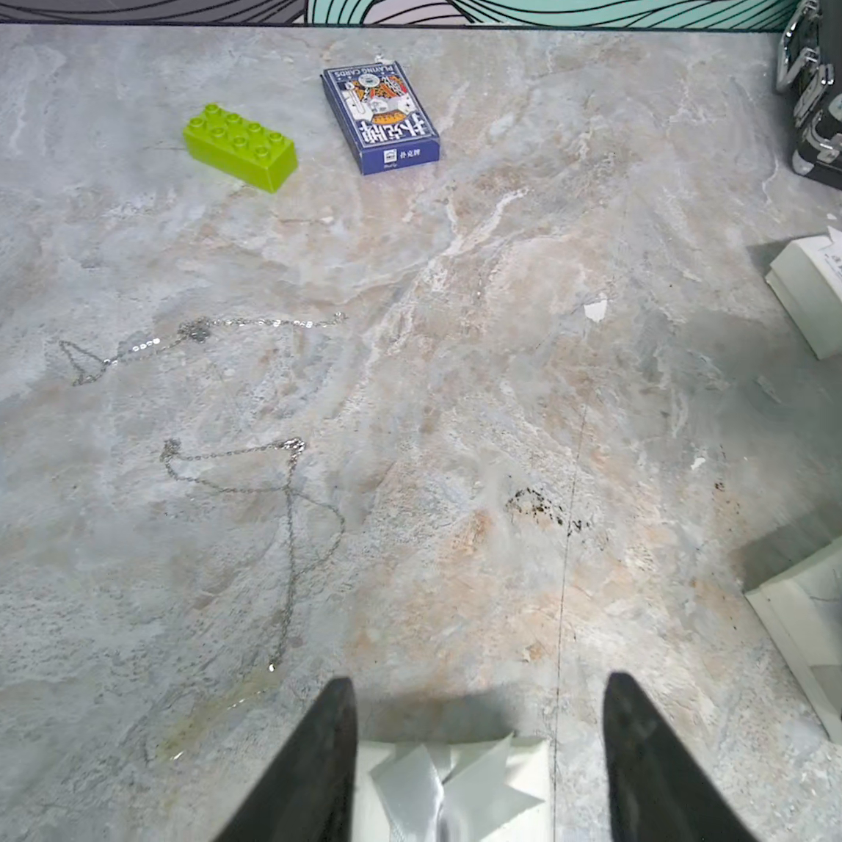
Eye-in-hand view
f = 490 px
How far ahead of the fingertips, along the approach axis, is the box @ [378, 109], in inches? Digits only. 13.8
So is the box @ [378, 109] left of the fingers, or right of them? left
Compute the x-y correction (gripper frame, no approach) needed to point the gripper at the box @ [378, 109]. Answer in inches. 2.9 to the left, 4.3 up
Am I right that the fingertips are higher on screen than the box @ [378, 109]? no
